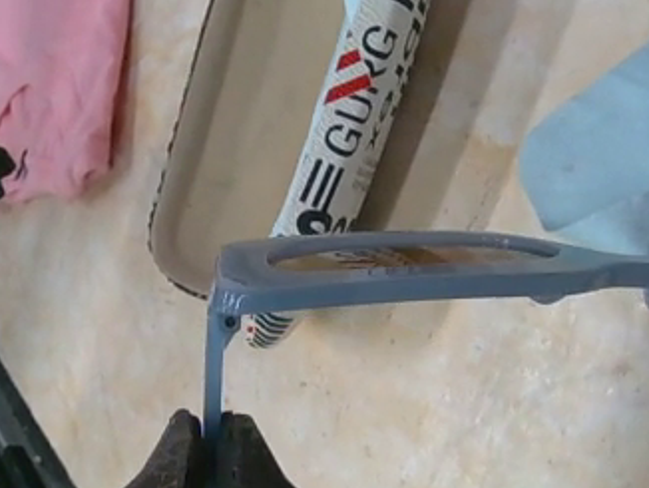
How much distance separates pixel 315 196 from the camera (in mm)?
244

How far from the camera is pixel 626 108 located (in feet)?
0.741

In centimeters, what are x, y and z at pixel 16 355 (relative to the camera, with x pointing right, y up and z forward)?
(-21.7, -7.8, 52.6)

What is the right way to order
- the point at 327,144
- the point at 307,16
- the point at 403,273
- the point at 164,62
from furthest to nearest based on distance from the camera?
the point at 164,62 → the point at 307,16 → the point at 327,144 → the point at 403,273

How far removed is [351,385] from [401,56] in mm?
116

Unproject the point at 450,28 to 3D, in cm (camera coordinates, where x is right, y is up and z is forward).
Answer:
(4.2, 7.2, 27.8)

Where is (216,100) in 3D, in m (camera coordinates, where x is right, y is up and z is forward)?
(-0.042, 0.054, 0.300)

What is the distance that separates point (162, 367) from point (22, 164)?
209 mm

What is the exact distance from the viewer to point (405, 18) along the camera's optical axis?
24.1 cm

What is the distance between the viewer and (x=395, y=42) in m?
0.241

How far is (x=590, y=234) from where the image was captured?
0.219 m

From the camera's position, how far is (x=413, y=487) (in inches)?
10.16

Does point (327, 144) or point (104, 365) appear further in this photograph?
point (104, 365)

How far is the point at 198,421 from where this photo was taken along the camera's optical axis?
5.28 inches

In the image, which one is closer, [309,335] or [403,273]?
[403,273]

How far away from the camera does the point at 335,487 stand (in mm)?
283

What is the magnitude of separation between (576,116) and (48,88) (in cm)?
35.6

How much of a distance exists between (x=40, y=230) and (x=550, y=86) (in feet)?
1.244

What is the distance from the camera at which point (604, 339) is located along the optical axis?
22.0cm

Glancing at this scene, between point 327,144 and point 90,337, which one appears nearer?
point 327,144

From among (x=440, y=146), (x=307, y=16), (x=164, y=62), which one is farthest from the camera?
(x=164, y=62)

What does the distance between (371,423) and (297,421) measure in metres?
0.040

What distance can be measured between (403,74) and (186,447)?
0.549 feet
